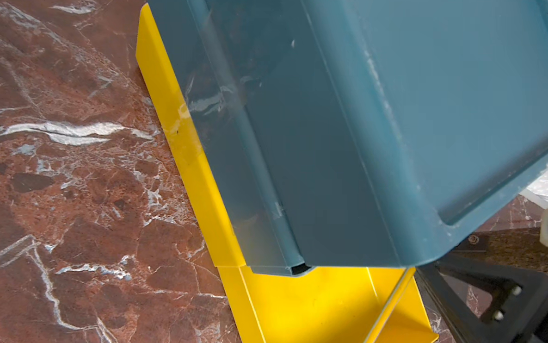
The point at (433, 322) lies at roughly 41.8 centimetres from the camera.
The point at (337, 113) lies at roughly 11.5 centimetres from the camera.
The point at (186, 101) lies at roughly 23.0 centimetres from the camera.
The point at (165, 146) lies at roughly 29.9 centimetres from the camera.
The point at (108, 76) lies at roughly 29.0 centimetres from the camera.
